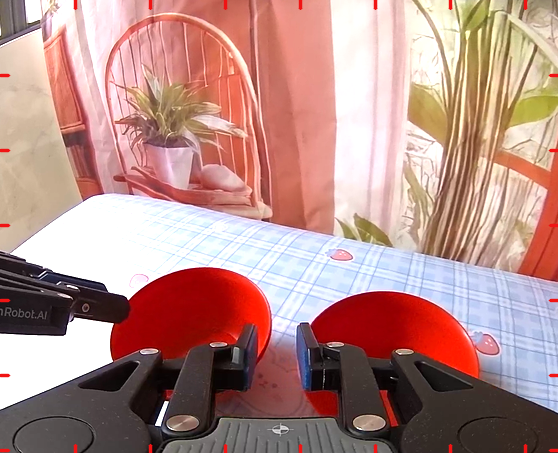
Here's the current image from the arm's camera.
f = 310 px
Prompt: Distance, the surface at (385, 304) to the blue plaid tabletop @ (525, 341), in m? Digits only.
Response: 0.156

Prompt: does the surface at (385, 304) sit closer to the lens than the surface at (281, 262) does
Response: Yes.

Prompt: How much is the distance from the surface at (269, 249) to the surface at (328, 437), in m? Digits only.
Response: 0.320

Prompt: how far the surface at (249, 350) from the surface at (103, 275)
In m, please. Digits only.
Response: 0.323

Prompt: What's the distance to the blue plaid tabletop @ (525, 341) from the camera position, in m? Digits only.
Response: 0.214

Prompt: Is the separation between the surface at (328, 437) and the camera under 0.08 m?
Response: Yes.

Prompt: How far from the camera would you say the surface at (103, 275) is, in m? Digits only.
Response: 0.347

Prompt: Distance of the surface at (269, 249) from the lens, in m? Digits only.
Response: 0.370

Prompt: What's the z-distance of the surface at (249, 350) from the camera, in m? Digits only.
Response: 0.098

